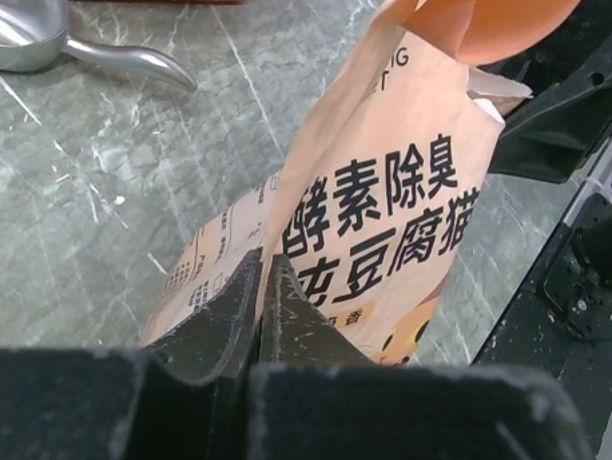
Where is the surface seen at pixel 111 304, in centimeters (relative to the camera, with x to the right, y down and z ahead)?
(-11.6, 4.4, 31.2)

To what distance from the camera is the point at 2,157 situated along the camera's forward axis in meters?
0.324

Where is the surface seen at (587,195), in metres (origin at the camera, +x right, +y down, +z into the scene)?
(0.317, -0.039, 0.594)

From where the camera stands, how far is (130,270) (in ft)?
1.072

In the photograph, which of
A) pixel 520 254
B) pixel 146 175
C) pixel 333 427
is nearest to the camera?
pixel 333 427

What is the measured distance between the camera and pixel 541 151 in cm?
29.5

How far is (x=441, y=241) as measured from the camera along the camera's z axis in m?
0.220

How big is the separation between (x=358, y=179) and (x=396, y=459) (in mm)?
144

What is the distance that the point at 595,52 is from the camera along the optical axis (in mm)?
267

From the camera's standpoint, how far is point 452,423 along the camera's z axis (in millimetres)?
33

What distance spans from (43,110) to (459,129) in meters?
0.285

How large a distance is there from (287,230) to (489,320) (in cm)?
33.9

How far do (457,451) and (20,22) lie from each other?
42.8cm

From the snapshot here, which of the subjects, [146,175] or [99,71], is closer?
[146,175]

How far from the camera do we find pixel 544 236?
20.81 inches

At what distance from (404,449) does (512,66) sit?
313 millimetres

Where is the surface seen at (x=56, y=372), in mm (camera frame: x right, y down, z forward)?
(-16, 9, 34)

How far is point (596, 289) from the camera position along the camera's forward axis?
505mm

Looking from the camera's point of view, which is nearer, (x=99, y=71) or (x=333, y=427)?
(x=333, y=427)

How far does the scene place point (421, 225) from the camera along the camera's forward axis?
0.669 feet

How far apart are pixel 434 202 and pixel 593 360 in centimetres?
34.9

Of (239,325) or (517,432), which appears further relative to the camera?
(239,325)

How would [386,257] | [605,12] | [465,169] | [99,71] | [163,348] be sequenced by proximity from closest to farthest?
1. [163,348]
2. [386,257]
3. [465,169]
4. [605,12]
5. [99,71]
